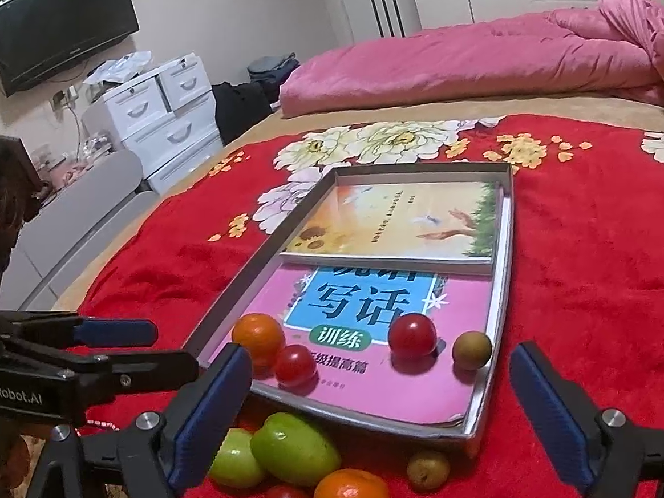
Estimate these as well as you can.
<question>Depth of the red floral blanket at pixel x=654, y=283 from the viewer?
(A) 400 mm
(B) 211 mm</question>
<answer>B</answer>
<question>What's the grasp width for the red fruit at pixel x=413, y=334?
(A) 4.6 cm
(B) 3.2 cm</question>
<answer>B</answer>
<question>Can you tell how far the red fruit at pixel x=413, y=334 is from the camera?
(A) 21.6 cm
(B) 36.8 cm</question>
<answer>A</answer>
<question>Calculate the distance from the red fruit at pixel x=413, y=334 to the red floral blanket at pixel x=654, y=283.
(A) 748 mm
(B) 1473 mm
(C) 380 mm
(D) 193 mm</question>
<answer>D</answer>
